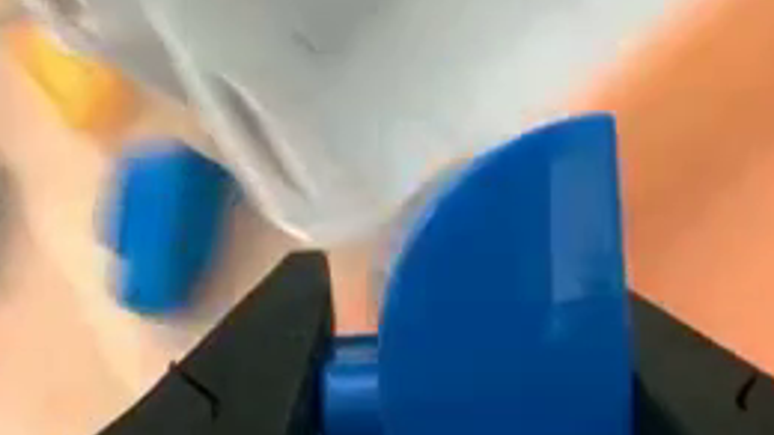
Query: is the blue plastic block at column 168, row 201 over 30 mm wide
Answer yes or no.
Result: yes
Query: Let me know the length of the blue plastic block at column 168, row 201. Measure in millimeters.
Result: 61 mm.
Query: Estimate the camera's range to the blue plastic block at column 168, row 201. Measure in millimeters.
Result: Depth: 336 mm.
